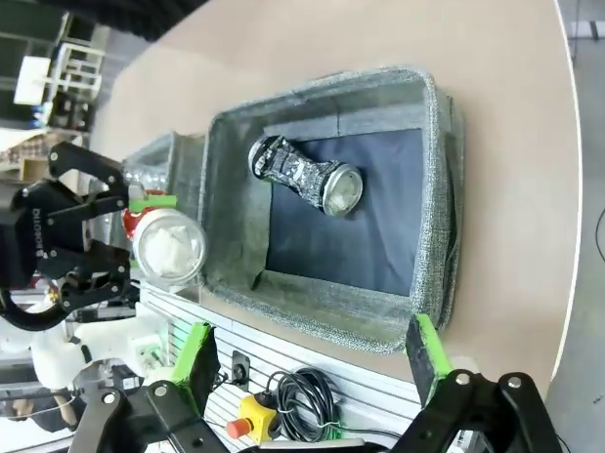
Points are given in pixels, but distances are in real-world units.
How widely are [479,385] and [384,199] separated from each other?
25.8cm

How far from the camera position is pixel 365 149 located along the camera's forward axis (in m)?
0.362

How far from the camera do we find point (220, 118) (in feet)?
1.352

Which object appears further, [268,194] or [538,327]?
[268,194]

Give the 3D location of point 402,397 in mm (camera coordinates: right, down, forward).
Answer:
(150, 257, 477)

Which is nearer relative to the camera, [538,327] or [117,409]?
[117,409]

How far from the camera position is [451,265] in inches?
11.38

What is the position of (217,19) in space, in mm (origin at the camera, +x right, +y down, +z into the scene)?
(-162, -397, 586)

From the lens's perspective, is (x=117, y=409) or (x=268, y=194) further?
(x=268, y=194)

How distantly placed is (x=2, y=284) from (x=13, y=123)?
209.20 inches

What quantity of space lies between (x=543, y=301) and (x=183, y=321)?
859mm

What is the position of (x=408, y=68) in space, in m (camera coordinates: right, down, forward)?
(0.081, -0.121, 0.247)

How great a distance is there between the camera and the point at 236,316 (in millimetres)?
511

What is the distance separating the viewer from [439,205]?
242 mm

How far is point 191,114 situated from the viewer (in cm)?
62.5

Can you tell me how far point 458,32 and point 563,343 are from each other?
30.3 centimetres

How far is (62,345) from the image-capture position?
741 millimetres

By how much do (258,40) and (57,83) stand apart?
488.0 cm

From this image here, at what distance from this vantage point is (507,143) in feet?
0.871

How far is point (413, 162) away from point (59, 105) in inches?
201.82

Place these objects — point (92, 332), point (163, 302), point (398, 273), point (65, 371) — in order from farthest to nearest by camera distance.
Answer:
1. point (163, 302)
2. point (92, 332)
3. point (65, 371)
4. point (398, 273)

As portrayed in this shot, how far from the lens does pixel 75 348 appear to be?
0.769 meters

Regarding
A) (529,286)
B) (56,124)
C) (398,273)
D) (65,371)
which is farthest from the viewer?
(56,124)
